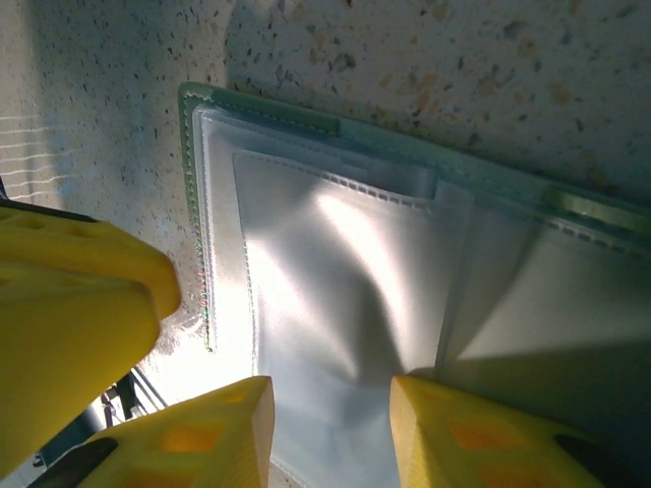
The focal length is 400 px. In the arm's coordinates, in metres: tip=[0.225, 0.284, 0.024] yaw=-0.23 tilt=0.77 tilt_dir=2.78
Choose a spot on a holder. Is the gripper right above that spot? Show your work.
Holder: at (263, 113)
Where the gripper would land: (362, 373)
Gap right in the image ≈ -0.037 m
Gap up in the image ≈ 0.061 m
Image right, in the arm's axes = (cos(yaw), sin(yaw)) = (cos(-0.23), sin(-0.23)) = (0.974, -0.228)
Image up, in the arm's axes = (-sin(yaw), cos(yaw)) = (0.228, 0.974)
Move = gap right × image right + gap up × image up = -0.037 × (0.974, -0.228) + 0.061 × (0.228, 0.974) = (-0.022, 0.068) m
Target = tip + move = (0.225, 0.284) + (-0.022, 0.068) = (0.203, 0.352) m
Length of the move = √((-0.022)² + 0.068²) = 0.071 m
Lined up (within 0.02 m)? 0.071 ≥ 0.02, so no
